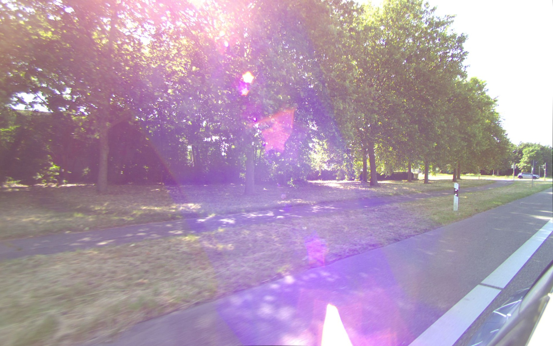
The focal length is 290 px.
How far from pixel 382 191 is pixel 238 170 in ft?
51.4

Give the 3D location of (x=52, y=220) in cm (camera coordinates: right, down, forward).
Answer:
(-652, 146, 847)

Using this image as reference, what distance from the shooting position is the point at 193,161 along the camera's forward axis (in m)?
29.6

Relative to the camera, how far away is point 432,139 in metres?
26.0

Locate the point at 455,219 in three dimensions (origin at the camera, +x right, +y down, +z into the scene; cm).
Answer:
(558, 146, 874)

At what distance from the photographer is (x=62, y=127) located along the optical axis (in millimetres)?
19827

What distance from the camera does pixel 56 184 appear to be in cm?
2217

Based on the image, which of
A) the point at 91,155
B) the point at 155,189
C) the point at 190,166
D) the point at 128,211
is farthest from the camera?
the point at 190,166

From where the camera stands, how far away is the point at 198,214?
989 cm

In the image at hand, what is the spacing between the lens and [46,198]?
14825mm

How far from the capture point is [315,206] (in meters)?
12.5

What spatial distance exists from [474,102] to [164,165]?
2713 centimetres

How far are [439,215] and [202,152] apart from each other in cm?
2248

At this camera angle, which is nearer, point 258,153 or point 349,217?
point 349,217

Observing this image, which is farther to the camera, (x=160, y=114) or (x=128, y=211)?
(x=160, y=114)

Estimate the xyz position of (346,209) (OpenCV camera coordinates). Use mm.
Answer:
(2695, 1397, 10517)

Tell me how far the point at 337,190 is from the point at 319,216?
12.2m

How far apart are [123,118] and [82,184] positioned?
6.94 metres

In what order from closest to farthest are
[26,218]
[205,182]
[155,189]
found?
[26,218], [155,189], [205,182]

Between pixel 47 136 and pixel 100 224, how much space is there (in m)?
16.8

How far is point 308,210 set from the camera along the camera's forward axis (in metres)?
11.1

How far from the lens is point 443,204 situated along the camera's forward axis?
12608mm

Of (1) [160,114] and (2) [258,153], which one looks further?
(2) [258,153]
